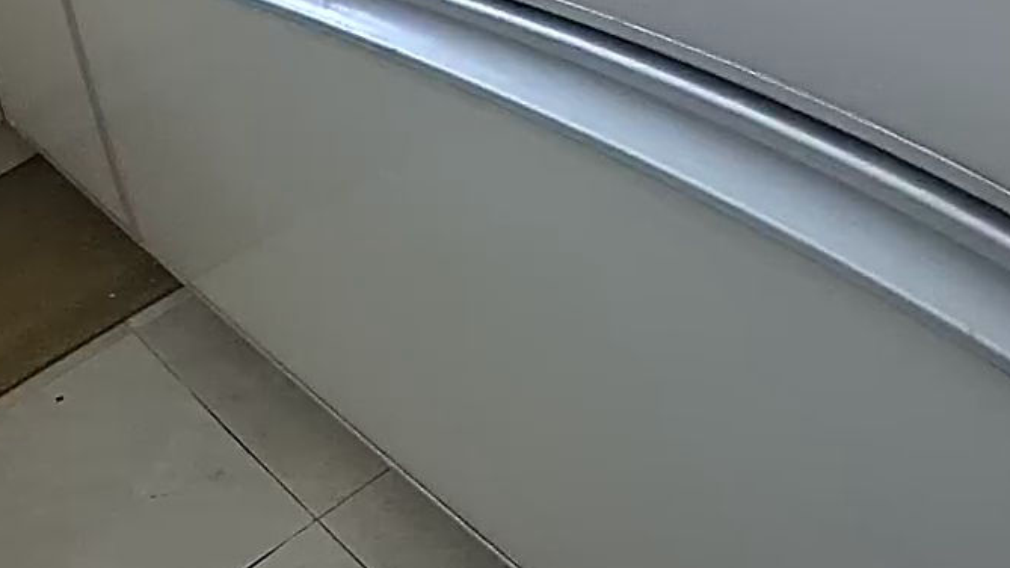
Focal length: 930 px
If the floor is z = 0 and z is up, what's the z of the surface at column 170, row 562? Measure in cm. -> approximately 0.0 cm
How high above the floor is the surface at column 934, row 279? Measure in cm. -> approximately 39.0 cm
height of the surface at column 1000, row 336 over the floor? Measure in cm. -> approximately 38.6 cm
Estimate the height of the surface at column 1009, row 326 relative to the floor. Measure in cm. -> approximately 39.0 cm
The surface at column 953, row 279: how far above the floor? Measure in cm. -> approximately 39.3 cm
